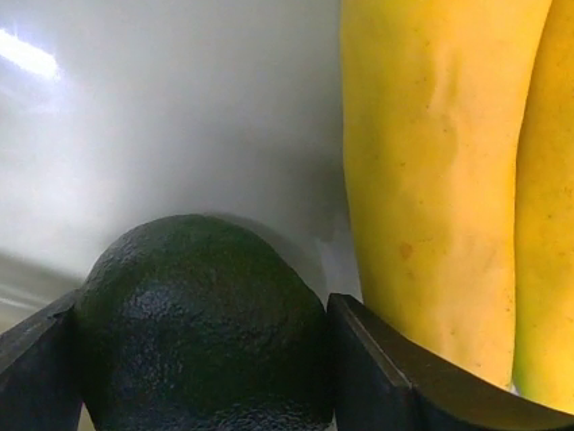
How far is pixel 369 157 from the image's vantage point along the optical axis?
116 mm

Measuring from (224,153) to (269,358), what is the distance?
53mm

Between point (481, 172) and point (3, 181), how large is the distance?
109 mm

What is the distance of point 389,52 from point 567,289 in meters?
0.066

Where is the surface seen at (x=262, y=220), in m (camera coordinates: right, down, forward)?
(-0.007, 0.001, 0.157)

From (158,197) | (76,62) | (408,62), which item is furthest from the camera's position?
(158,197)

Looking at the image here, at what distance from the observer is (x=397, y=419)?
0.087 metres

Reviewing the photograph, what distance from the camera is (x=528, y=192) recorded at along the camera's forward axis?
0.124 m

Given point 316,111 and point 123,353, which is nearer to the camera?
point 123,353

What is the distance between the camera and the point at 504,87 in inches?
4.19

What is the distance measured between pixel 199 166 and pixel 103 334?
0.049m

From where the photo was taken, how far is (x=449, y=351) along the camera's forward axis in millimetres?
130

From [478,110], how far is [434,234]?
0.084ft

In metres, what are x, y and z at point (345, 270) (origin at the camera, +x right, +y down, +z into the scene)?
(0.016, 0.016, 0.170)

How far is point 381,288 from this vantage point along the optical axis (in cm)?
13.0

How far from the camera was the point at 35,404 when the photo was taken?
0.101m

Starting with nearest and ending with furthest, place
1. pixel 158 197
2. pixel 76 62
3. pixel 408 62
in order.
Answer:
pixel 408 62 → pixel 76 62 → pixel 158 197

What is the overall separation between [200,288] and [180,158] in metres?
0.041

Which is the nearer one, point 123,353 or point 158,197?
point 123,353

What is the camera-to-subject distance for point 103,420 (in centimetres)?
11.8

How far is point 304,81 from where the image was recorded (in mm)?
136

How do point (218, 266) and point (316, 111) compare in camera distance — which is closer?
point (218, 266)

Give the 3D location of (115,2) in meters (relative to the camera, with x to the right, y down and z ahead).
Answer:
(-0.036, -0.044, 0.120)
